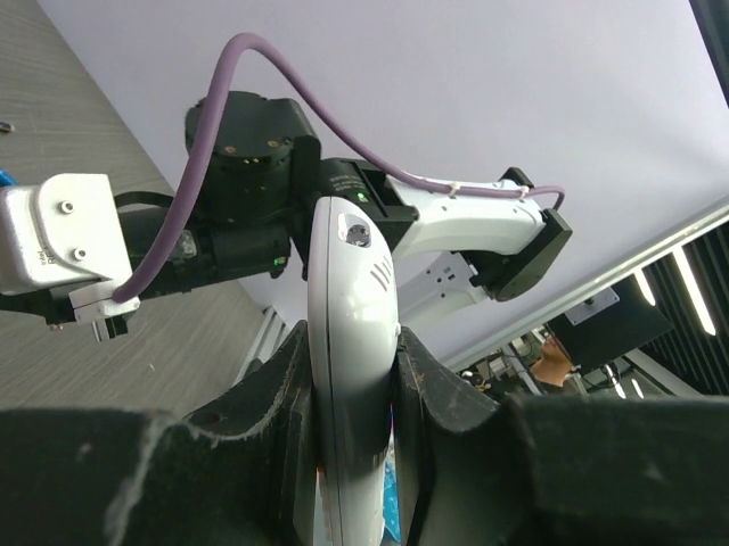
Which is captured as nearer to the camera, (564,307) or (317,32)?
(317,32)

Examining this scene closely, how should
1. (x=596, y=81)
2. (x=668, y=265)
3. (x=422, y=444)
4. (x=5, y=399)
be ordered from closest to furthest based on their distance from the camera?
1. (x=422, y=444)
2. (x=5, y=399)
3. (x=596, y=81)
4. (x=668, y=265)

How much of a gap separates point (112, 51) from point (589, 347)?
1.082 metres

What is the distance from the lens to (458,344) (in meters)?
0.937

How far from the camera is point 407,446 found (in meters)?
0.086

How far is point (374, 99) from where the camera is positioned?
0.773 metres

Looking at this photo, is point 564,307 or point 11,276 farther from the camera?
point 564,307

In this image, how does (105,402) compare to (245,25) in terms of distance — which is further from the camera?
(245,25)

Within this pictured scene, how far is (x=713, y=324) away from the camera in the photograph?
3063 millimetres

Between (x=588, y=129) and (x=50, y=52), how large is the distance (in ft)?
2.870

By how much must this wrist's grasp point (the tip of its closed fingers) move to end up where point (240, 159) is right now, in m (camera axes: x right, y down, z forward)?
(-0.058, -0.076, 0.072)

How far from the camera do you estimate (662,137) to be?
818 millimetres

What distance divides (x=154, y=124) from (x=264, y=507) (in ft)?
2.727

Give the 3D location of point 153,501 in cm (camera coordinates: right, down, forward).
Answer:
(-1.7, 1.8, 3.5)

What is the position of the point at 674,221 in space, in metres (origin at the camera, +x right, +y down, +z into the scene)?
(0.609, -0.107, 0.871)

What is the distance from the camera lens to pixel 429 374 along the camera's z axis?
0.096 m

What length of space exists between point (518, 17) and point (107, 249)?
789 mm

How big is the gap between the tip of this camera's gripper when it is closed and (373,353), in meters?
0.055

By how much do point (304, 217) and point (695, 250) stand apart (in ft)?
11.224

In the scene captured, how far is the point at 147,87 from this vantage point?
742 mm

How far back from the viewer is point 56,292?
6.93 inches

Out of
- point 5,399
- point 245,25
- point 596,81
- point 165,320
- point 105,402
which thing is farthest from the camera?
point 596,81

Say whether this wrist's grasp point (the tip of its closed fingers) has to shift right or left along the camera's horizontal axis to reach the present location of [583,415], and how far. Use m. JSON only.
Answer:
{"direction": "right", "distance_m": 0.020}

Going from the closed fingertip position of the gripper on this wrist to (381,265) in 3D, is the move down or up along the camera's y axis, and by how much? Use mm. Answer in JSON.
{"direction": "up", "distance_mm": 20}

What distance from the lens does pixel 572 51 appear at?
2.514 ft

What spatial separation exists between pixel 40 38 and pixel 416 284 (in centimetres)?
63.6

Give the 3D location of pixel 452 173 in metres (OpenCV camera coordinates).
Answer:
(0.159, -0.187, 0.819)
